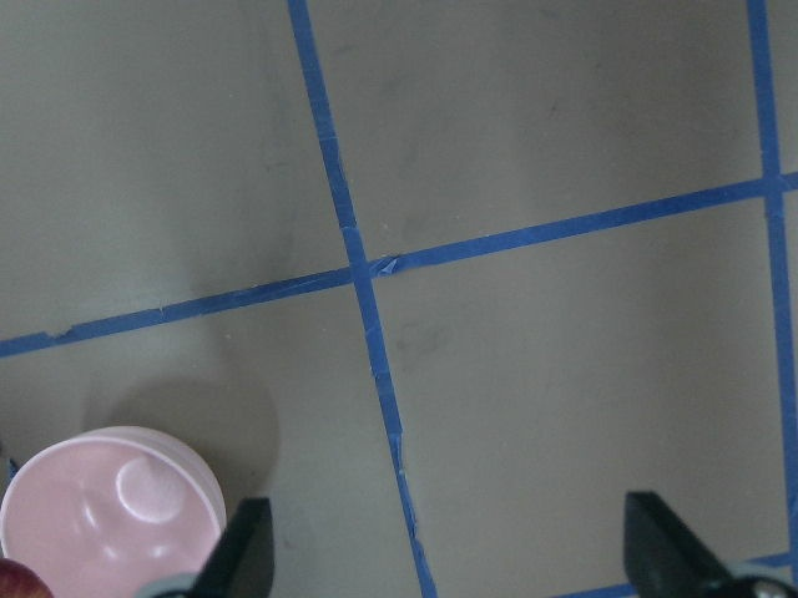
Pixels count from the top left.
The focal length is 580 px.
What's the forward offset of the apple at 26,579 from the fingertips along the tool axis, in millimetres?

65 millimetres ahead.

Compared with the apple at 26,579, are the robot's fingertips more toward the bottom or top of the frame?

The robot's fingertips are nearer the top of the frame than the apple at 26,579.

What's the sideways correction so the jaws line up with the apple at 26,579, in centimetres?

Probably 16.5 centimetres left.

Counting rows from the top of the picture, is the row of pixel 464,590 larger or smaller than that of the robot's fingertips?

The row number is larger for pixel 464,590.

